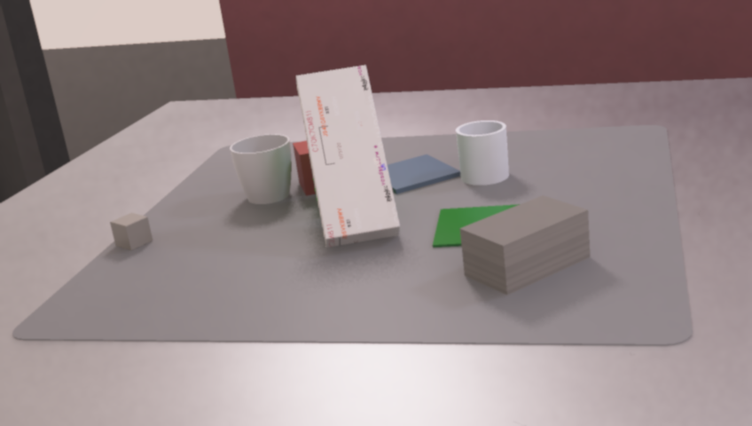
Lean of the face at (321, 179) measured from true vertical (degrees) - 42°
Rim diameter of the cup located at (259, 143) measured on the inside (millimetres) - 49 millimetres
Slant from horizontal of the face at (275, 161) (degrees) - 86°
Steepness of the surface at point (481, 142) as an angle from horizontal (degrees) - 90°
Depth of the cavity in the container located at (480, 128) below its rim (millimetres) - 38 millimetres
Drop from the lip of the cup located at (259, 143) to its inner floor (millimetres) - 43 millimetres
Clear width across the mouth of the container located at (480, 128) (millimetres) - 37 millimetres
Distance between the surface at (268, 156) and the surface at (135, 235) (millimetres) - 128 millimetres
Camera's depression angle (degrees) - 21°
